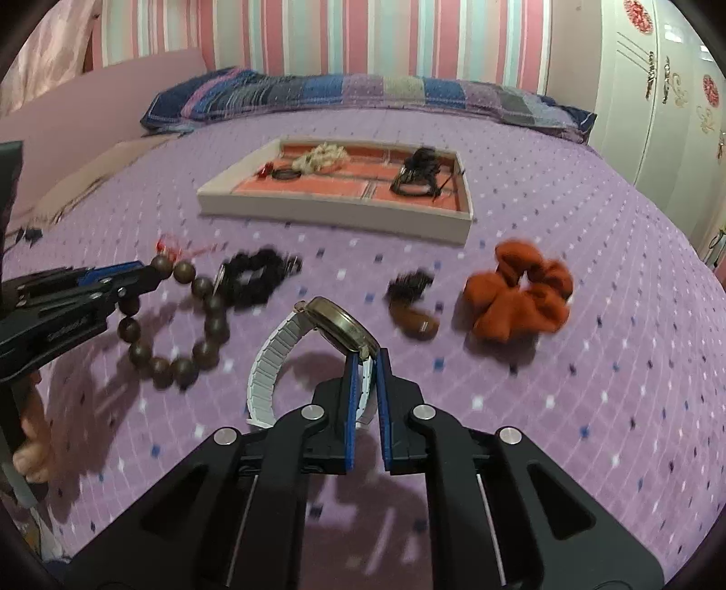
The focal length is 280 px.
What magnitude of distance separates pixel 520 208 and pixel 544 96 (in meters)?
1.448

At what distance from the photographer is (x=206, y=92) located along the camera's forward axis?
996mm

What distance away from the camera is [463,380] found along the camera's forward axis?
0.518 feet

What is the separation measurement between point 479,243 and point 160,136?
125.7 centimetres

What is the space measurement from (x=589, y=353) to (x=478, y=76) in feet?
5.643

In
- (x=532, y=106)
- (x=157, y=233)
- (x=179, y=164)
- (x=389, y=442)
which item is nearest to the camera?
(x=389, y=442)

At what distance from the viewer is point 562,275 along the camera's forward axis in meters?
0.168

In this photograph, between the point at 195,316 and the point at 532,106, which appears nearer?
the point at 195,316

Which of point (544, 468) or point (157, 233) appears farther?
point (157, 233)

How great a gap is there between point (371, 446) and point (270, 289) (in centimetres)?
13.1

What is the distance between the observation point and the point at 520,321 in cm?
14.8

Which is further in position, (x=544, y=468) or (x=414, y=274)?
(x=414, y=274)

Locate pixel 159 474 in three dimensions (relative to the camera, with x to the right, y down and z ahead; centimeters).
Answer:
(-12.1, 11.0, 10.6)

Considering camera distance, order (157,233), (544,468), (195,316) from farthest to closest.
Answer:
(157,233)
(195,316)
(544,468)

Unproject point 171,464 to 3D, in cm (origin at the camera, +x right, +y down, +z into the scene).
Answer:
(-11.3, 10.3, 11.2)

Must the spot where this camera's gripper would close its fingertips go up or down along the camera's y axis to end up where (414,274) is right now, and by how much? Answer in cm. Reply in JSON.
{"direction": "up", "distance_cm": 4.7}

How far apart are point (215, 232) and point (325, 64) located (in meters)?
1.617

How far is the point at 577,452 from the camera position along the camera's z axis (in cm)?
10.9

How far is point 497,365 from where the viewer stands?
0.163 metres

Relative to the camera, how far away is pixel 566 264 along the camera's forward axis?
0.794 feet

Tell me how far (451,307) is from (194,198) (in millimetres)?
394

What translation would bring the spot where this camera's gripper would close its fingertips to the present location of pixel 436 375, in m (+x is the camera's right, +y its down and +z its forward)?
(0.044, 0.016, 0.032)

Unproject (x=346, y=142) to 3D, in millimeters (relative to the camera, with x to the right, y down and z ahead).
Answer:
(-27, -252, 438)

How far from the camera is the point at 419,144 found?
0.522m

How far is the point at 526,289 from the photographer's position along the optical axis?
15.9cm

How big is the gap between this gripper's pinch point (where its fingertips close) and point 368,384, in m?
0.023

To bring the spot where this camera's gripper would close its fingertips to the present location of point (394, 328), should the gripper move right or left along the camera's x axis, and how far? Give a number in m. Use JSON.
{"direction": "right", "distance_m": 0.020}
